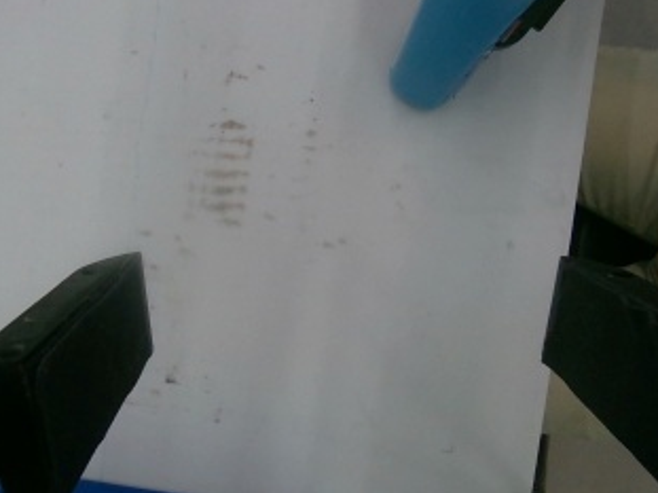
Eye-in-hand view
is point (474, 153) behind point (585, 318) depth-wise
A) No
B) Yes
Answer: B
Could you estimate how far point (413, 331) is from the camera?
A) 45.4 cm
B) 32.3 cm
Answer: B
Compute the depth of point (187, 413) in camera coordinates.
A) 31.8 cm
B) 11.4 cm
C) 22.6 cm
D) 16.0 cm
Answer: A
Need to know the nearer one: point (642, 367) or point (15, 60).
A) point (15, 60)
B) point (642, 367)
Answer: B
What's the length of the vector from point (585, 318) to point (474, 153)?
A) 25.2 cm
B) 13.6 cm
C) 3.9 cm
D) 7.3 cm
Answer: A
